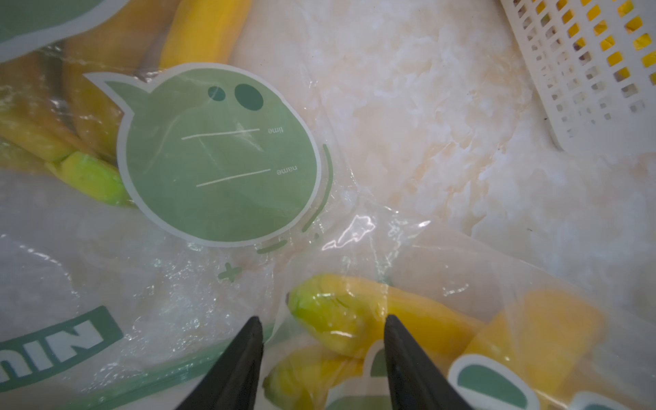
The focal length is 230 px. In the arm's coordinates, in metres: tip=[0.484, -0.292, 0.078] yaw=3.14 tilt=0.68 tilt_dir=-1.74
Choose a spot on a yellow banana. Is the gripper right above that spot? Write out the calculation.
Yellow banana: at (208, 22)
Going straight down, the gripper lands at: (312, 297)
Gap right in the image ≈ -0.068 m
Gap up in the image ≈ 0.160 m
Image right, in the arm's axes = (cos(yaw), sin(yaw)) = (cos(3.14), sin(3.14)) = (-1.000, 0.002)
Image up, in the arm's axes = (-sin(yaw), cos(yaw)) = (-0.002, -1.000)
Move = gap right × image right + gap up × image up = -0.068 × (-1.000, 0.002) + 0.160 × (-0.002, -1.000) = (0.068, -0.160) m
Target = tip + move = (0.484, -0.292) + (0.068, -0.160) = (0.552, -0.452) m
Distance to move = √(0.068² + (-0.160)²) = 0.174 m
Lined up (within 0.02 m)? 0.174 ≥ 0.02, so no
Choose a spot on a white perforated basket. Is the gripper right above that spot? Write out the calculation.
White perforated basket: at (586, 41)
Going straight down, the gripper lands at: (312, 297)
Gap right in the image ≈ 0.180 m
Gap up in the image ≈ 0.158 m
Image right, in the arm's axes = (cos(yaw), sin(yaw)) = (cos(3.14), sin(3.14)) = (-1.000, 0.002)
Image up, in the arm's axes = (-sin(yaw), cos(yaw)) = (-0.002, -1.000)
Move = gap right × image right + gap up × image up = 0.180 × (-1.000, 0.002) + 0.158 × (-0.002, -1.000) = (-0.180, -0.158) m
Target = tip + move = (0.484, -0.292) + (-0.180, -0.158) = (0.304, -0.450) m
Distance to move = √((-0.180)² + (-0.158)²) = 0.240 m
Lined up (within 0.02 m)? 0.240 ≥ 0.02, so no
